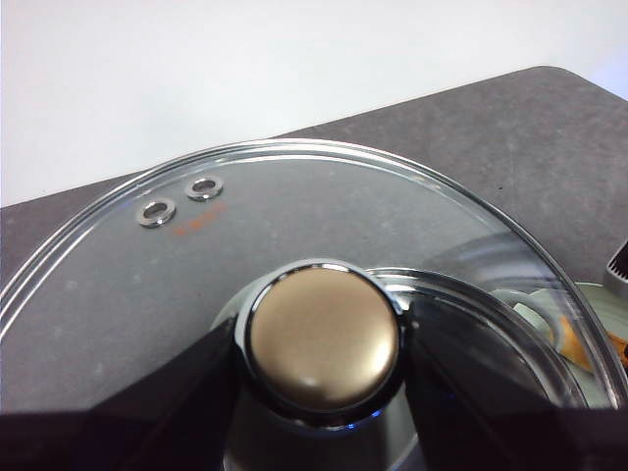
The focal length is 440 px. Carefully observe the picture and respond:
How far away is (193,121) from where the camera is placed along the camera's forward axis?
2.293ft

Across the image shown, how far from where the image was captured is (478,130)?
80.0cm

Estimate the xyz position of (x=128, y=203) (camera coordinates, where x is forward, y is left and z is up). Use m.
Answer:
(0.187, 0.081, 0.014)

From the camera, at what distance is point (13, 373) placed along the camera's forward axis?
15.7 cm

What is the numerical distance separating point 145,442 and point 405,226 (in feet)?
0.46

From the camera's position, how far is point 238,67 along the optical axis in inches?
26.85

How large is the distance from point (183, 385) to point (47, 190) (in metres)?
0.70

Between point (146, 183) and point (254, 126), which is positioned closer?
point (146, 183)

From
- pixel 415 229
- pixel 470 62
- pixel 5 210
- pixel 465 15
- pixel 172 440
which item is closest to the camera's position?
pixel 172 440

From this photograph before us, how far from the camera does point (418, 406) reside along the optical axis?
0.360ft

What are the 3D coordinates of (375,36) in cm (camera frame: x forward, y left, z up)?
(75.2, -9.1, 33.6)

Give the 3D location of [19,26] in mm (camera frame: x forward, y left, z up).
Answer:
(539, 367, 256)

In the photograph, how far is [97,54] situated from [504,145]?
2.088 feet

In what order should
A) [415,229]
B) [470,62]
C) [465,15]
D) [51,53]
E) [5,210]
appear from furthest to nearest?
[470,62] > [465,15] > [5,210] > [51,53] > [415,229]

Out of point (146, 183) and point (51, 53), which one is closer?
point (146, 183)

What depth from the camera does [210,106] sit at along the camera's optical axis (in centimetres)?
69.7

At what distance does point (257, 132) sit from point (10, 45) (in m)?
0.35

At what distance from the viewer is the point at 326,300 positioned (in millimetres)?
111

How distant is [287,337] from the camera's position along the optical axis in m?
0.10

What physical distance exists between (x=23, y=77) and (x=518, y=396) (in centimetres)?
68.5

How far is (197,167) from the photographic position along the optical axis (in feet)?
0.65

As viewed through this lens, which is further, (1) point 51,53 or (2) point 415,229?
(1) point 51,53

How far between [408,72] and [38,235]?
2.178ft
